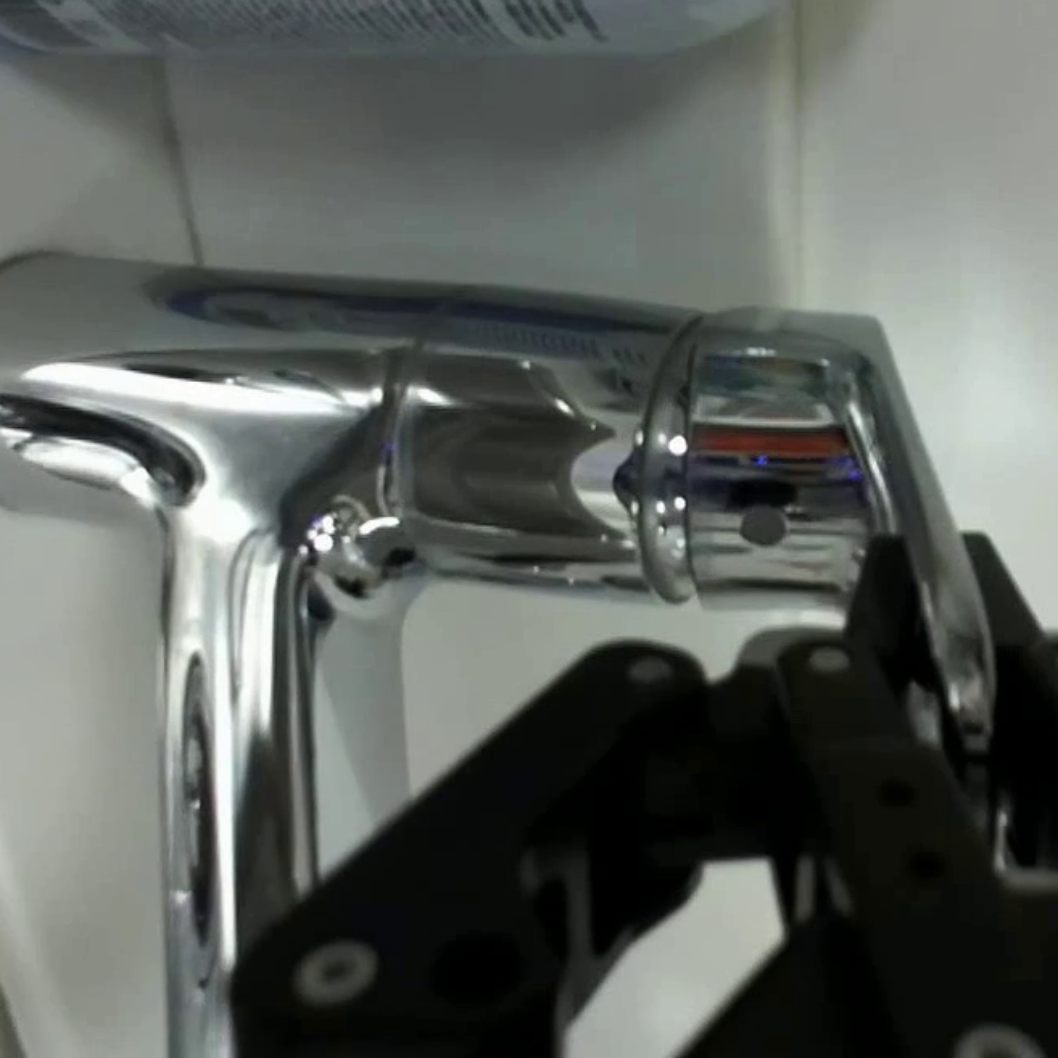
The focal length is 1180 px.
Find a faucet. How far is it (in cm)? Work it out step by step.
Location: (376, 435)
Endpoints: (163, 642), (894, 370)
Apparent size = √((894 − 163)² + (642 − 370)²) = 780 px
Physical size ≈ 13.9 cm
Depth = focal length × physical size ÷ apparent size = 1180 × 13.9 ÷ 780 = 21.0 cm
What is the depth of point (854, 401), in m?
0.19
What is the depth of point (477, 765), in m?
0.11
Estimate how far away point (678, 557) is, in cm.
19.8
